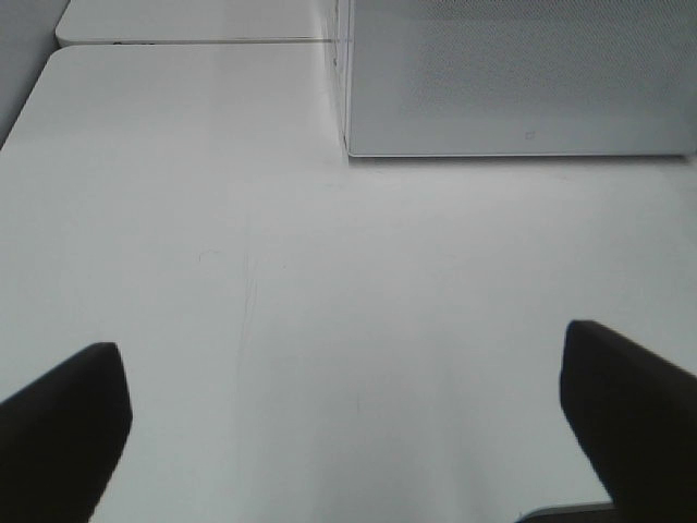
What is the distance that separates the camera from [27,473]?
0.09 metres

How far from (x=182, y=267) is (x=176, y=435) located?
0.14 m

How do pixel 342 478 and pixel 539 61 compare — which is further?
pixel 539 61

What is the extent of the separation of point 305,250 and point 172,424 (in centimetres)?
17.3

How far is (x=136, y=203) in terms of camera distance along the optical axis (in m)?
0.50

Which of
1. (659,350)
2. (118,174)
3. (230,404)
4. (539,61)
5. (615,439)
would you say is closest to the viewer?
(615,439)

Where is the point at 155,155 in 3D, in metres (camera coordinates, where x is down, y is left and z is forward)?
(-0.083, 0.192, 0.543)

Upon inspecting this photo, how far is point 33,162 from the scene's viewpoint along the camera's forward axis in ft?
1.75

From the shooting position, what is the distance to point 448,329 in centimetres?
41.2

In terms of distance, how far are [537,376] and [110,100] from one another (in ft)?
1.70

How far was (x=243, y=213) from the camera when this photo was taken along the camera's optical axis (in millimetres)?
491

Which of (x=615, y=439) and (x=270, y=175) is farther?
(x=270, y=175)

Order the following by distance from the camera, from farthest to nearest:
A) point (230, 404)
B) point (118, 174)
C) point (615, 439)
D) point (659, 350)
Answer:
point (118, 174), point (659, 350), point (230, 404), point (615, 439)

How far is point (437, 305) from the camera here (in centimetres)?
42.7

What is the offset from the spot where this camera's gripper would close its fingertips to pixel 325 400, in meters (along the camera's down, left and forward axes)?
(0.081, 0.015, 0.252)

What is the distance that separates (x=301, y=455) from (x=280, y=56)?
1.611 ft

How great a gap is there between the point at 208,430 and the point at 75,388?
28.0 centimetres

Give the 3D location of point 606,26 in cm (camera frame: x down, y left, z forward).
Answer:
(-17.1, -21.1, 44.0)

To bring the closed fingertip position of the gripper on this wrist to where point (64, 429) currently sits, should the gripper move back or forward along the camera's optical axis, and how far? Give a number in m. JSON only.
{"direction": "back", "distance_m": 0.025}

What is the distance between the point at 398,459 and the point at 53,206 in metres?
0.38

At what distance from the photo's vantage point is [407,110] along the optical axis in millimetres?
487

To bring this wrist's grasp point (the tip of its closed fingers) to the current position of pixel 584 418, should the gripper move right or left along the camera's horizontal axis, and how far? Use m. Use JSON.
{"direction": "right", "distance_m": 0.050}

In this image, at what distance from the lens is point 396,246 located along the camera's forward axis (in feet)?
1.53

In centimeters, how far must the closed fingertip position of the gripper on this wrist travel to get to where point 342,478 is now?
24.8

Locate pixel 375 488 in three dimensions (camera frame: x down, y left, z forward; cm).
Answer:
(15.5, -1.8, 33.5)

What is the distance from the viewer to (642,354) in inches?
3.96

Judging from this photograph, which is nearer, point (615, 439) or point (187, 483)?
point (615, 439)
